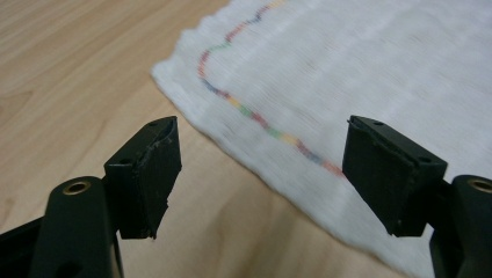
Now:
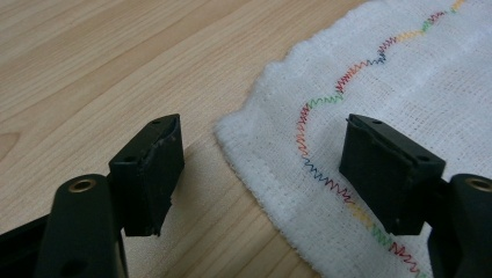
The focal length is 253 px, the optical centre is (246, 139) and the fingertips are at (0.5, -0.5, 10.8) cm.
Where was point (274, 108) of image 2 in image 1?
[186, 55]
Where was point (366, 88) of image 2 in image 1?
[245, 37]
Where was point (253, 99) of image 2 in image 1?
[174, 52]
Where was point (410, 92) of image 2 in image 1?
[273, 36]
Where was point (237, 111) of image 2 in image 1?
[164, 60]
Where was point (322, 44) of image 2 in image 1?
[220, 16]
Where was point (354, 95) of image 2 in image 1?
[237, 42]
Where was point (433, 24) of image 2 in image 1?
out of view
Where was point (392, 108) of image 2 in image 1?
[261, 46]
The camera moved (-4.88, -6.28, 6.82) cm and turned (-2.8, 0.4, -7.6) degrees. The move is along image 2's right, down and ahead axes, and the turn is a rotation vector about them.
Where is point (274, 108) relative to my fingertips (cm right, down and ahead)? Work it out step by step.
In image 1: (186, 55)
Lens distortion: small
Without the rotation = (186, 55) rotated by (2.8, -0.4, 7.6) degrees = (196, 33)
Parallax in x = 196 - 274 = -78 px
Pixels from centre = 196 - 246 = -50 px
Depth = (focal length × move right - pixels from centre × move ahead) / parallax = (253 × (-4.88) - (-50) × 6.82) / (-78) = (-1234.64 - (-341)) / (-78) = -893.64 / (-78) = 11.5 cm
Right of the camera = (x - centre x) × depth / focal length = (274 - 246) × 11.5 / 253 = 1.3 cm
Down from the camera = (y - centre y) × depth / focal length = (108 - 139) × 11.5 / 253 = -1.4 cm
From the fingertips = (right, down, depth) - fingertips = (1.3, -1.4, 11.5) - (0.5, -0.5, 10.8) = (0.8, -0.9, 0.7) cm
If I closed now, would that point be between the fingertips? maybe
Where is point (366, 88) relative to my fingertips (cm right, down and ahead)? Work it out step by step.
In image 1: (245, 37)
Lens distortion: small
Without the rotation = (245, 37) rotated by (2.8, -0.4, 7.6) degrees = (258, 23)
Parallax in x = 258 - 366 = -108 px
Pixels from centre = 258 - 246 = 12 px
Depth = (focal length × move right - pixels from centre × move ahead) / parallax = (253 × (-4.88) - 12 × 6.82) / (-108) = (-1234.64 - 81.84) / (-108) = -1316.48 / (-108) = 12.2 cm
Right of the camera = (x - centre x) × depth / focal length = (366 - 246) × 12.2 / 253 = 5.8 cm
Down from the camera = (y - centre y) × depth / focal length = (88 - 139) × 12.2 / 253 = -2.5 cm
From the fingertips = (right, down, depth) - fingertips = (5.8, -2.5, 12.2) - (0.5, -0.5, 10.8) = (5.3, -2.0, 1.4) cm
If I closed now, would that point be between the fingertips? no
